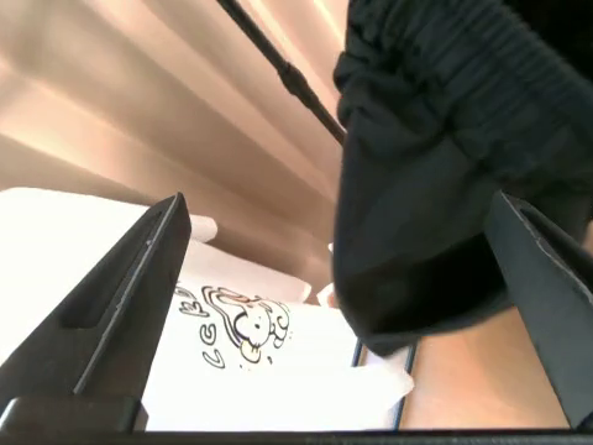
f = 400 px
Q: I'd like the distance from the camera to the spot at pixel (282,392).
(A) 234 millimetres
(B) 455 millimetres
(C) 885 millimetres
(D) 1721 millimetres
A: B
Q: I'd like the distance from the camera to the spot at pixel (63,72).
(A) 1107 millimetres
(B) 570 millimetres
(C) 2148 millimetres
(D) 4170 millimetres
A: B
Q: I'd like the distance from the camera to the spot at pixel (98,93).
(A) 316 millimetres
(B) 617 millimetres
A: B
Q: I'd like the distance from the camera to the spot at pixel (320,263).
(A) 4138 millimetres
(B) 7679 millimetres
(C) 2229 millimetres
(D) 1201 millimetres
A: D
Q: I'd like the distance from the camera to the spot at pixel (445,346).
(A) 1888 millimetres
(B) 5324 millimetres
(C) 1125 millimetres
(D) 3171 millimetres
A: C
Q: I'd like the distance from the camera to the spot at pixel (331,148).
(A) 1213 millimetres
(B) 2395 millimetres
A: A
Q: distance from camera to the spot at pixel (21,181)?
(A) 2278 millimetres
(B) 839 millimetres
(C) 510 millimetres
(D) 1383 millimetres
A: C
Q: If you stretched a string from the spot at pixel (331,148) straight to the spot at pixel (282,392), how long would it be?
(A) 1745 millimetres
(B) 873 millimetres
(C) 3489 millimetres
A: B
